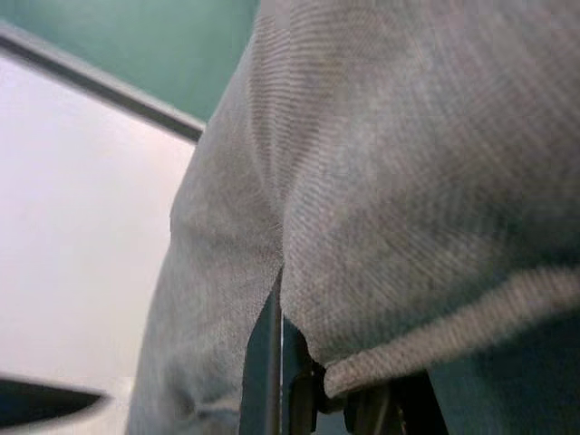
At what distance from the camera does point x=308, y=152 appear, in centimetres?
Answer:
6.8 centimetres
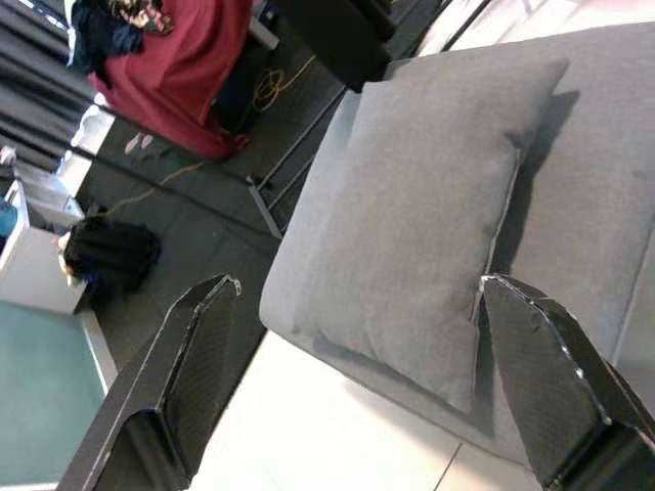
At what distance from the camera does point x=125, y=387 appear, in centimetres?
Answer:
7.1 centimetres
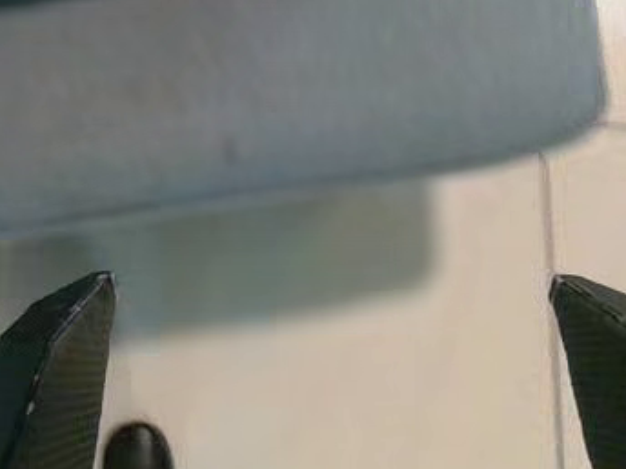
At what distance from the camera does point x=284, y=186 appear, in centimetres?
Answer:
39.4 centimetres
